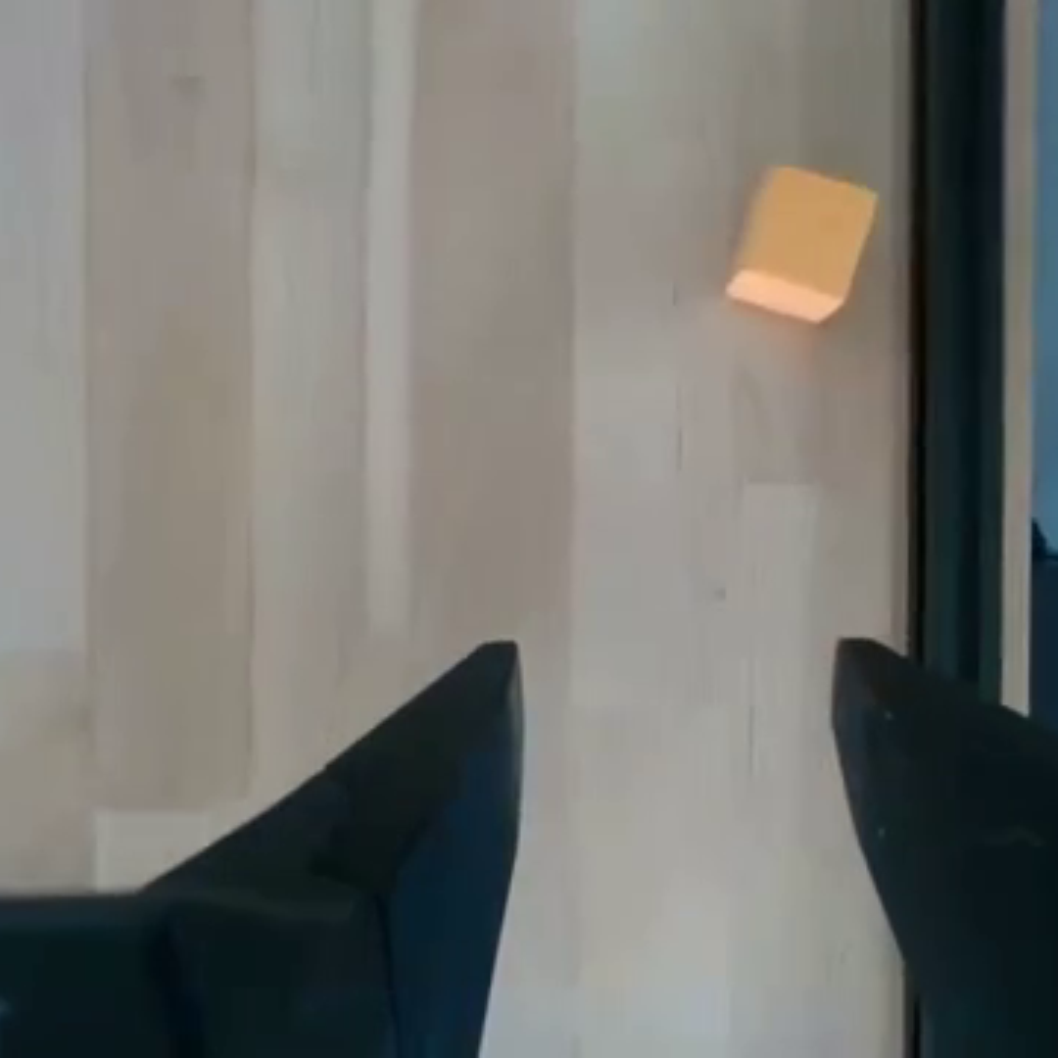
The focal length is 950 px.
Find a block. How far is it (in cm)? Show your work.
Pixel: (806, 242)
Opposite edges: (782, 315), (824, 174)
Size in the image = √((824 − 782)² + (315 − 174)²) = 147 px
Actual size ≈ 3.8 cm
Distance = focal length × actual size ÷ size in the image = 950 × 3.8 ÷ 147 = 24.6 cm
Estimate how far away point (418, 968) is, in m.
0.063
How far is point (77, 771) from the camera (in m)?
0.278
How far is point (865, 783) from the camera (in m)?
0.095
